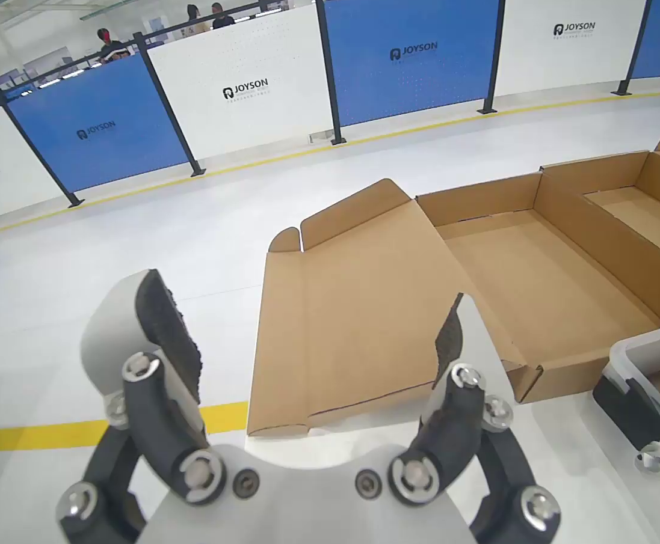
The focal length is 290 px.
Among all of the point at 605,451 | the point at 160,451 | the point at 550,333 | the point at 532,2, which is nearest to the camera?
the point at 160,451

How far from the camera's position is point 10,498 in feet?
2.612

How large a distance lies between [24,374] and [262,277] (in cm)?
125.8

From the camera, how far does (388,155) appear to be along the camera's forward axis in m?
2.376

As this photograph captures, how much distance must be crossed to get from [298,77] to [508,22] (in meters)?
1.818

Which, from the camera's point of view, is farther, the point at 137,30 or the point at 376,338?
the point at 137,30

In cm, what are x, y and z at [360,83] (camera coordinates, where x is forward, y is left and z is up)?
(255.4, -27.0, 165.9)

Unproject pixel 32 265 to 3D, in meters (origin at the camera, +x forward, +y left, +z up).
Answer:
(1.971, 2.300, 0.053)

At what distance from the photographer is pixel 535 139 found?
2.202m

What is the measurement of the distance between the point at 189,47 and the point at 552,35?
3.130 metres

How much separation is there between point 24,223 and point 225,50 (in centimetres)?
272.0

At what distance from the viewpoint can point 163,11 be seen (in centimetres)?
266.6

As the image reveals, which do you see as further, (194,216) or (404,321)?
(194,216)

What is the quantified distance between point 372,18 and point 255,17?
927 mm

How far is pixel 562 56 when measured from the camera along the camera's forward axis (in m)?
2.591

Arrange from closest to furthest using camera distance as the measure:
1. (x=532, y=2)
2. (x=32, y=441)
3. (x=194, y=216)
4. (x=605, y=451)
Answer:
(x=605, y=451) → (x=32, y=441) → (x=194, y=216) → (x=532, y=2)

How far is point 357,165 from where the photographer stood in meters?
2.340

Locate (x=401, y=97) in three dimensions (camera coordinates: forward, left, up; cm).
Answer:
(267.1, -65.2, 159.6)

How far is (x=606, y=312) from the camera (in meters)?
0.338

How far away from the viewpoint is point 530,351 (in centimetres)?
31.7

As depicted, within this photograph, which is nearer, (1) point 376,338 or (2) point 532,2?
(1) point 376,338

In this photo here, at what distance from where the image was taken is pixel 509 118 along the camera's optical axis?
2.566m

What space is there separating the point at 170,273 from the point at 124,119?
1.940 meters
